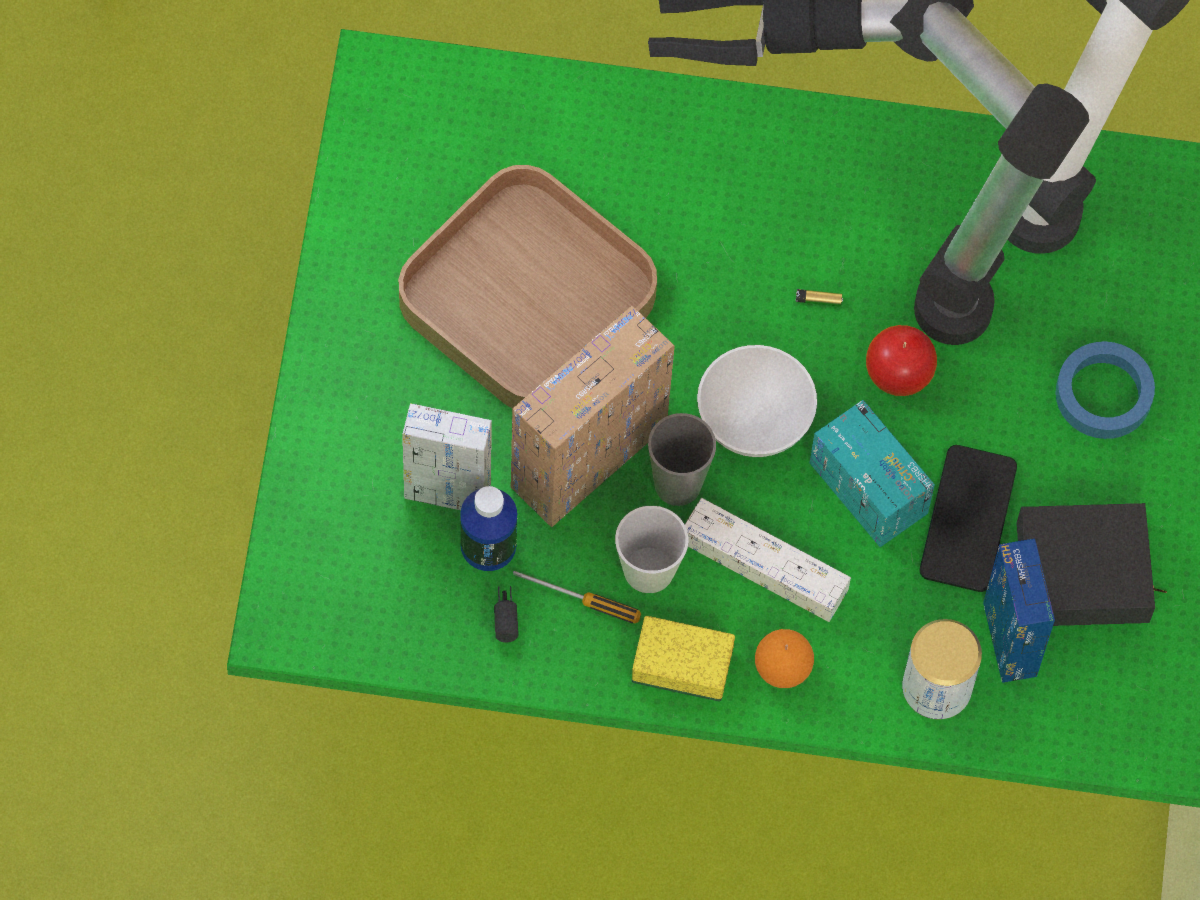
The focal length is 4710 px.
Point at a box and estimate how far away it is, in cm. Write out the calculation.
Location: (871, 473)
Edges: (830, 423), (913, 523)
Size in pixels = √((913 − 830)² + (523 − 423)²) = 130 px
Actual size ≈ 14.0 cm
Distance = focal length × actual size ÷ size in pixels = 4710 × 14.0 ÷ 130 = 507.2 cm
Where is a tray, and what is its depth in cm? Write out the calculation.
Location: (522, 281)
Edges: (454, 361), (600, 215)
Size in pixels = √((600 − 454)² + (361 − 215)²) = 206 px
Actual size ≈ 23.6 cm
Distance = focal length × actual size ÷ size in pixels = 4710 × 23.6 ÷ 206 = 539.6 cm
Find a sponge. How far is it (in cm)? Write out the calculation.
Location: (683, 658)
Edges: (637, 648), (728, 668)
Size in pixels = √((728 − 637)² + (668 − 648)²) = 93 px
Actual size ≈ 9.8 cm
Distance = focal length × actual size ÷ size in pixels = 4710 × 9.8 ÷ 93 = 496.3 cm
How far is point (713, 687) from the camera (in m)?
4.952
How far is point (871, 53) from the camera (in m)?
6.280
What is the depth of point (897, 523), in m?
5.030
